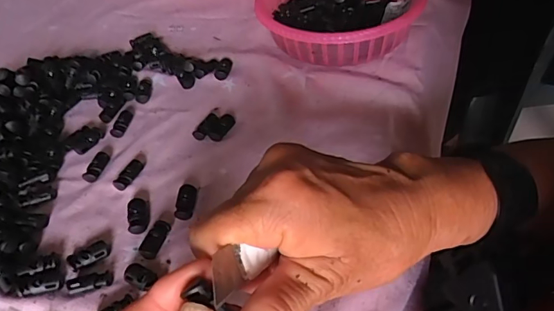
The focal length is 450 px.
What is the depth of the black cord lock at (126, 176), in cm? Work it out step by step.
Edges: (140, 161), (116, 188)
Actual size ≈ 2.9 cm
Size in the image = sqrt((140 - 116)^2 + (188 - 161)^2) = 36 px
Distance from the camera = focal length * actual size / size in the image = 450 * 2.9 / 36 = 36.2 cm
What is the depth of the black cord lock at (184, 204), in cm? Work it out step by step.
Edges: (190, 184), (181, 220)
Actual size ≈ 2.8 cm
Size in the image = sqrt((190 - 181)^2 + (220 - 184)^2) = 37 px
Distance from the camera = focal length * actual size / size in the image = 450 * 2.8 / 37 = 34.1 cm
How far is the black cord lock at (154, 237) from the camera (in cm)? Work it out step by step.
Edges: (164, 221), (144, 258)
Actual size ≈ 3.0 cm
Size in the image = sqrt((164 - 144)^2 + (258 - 221)^2) = 42 px
Distance from the camera = focal length * actual size / size in the image = 450 * 3.0 / 42 = 32.1 cm
